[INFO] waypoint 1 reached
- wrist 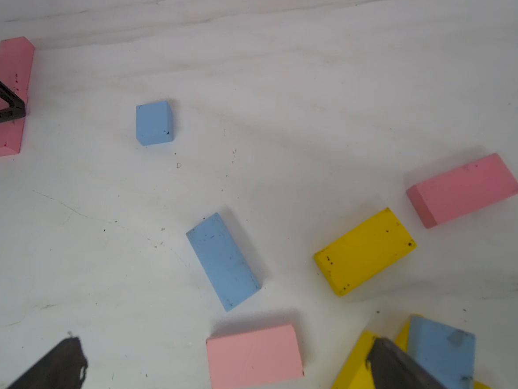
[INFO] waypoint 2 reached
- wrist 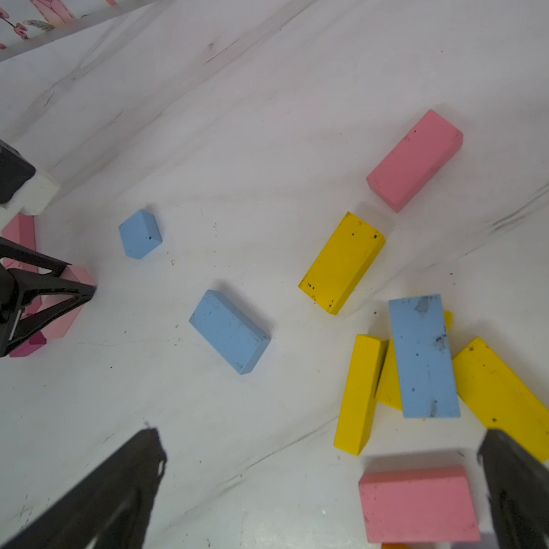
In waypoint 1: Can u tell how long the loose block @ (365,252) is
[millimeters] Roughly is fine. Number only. 63
